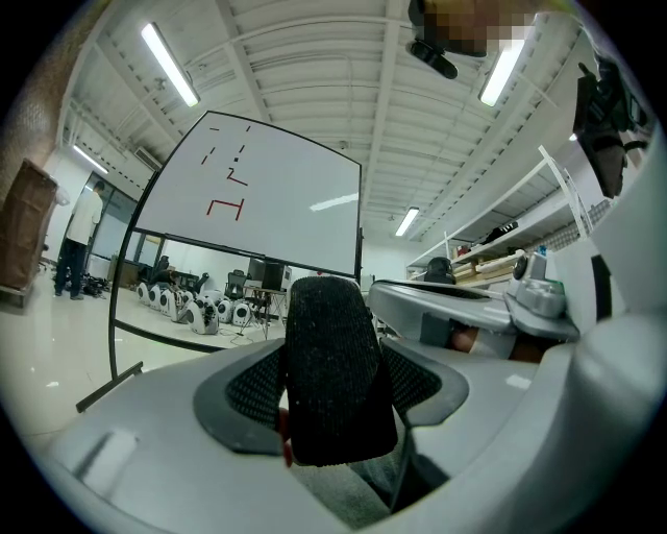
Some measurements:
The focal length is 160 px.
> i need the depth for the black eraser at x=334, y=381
0.3 feet.
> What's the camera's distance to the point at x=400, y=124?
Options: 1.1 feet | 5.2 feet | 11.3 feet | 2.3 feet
5.2 feet
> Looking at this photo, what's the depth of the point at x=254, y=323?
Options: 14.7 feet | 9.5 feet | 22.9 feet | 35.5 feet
9.5 feet
